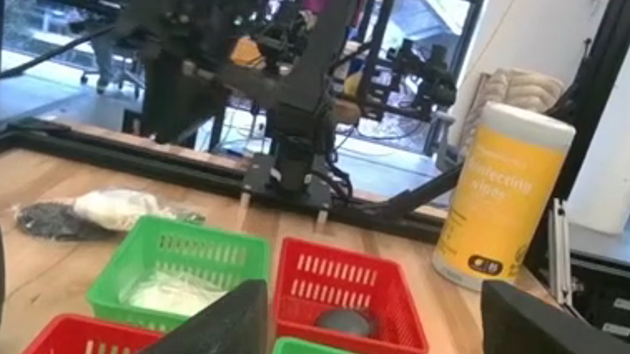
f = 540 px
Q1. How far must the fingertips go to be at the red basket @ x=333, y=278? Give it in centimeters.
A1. 40.6

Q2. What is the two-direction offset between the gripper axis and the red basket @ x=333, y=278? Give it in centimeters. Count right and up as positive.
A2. (-1.3, -18.0)

